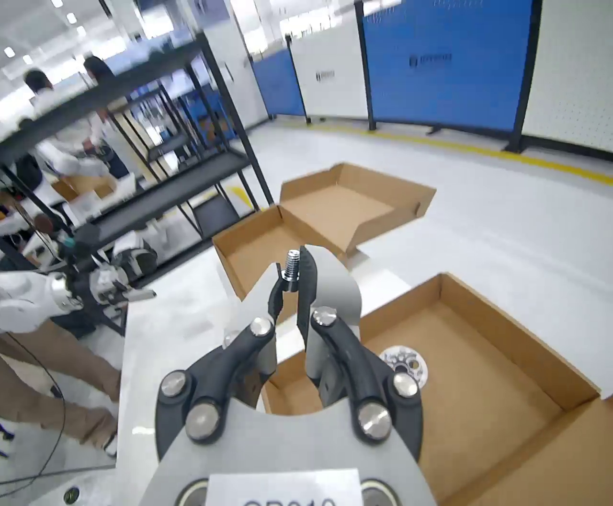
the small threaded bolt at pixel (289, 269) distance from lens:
12 centimeters
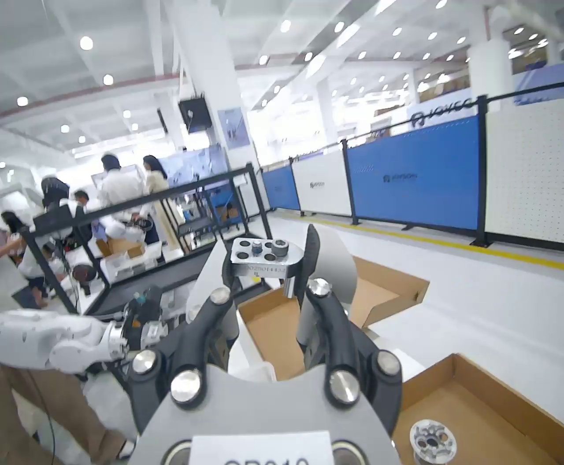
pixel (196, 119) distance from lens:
276 centimeters
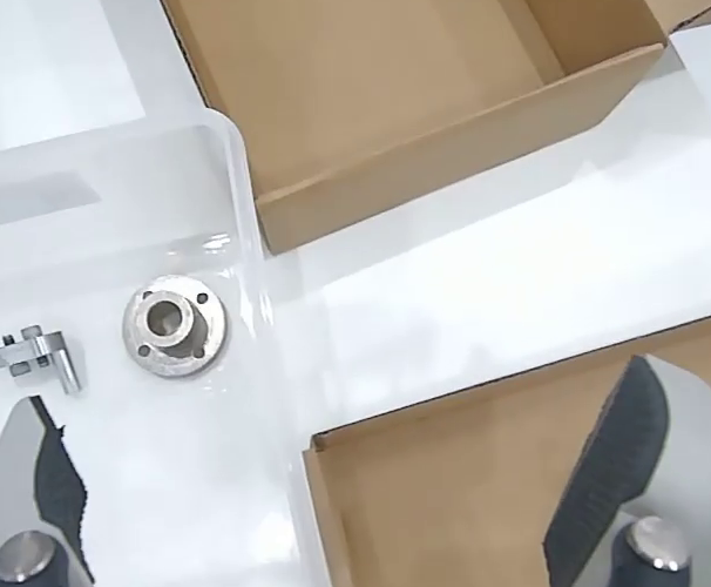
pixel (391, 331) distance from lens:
31 centimeters
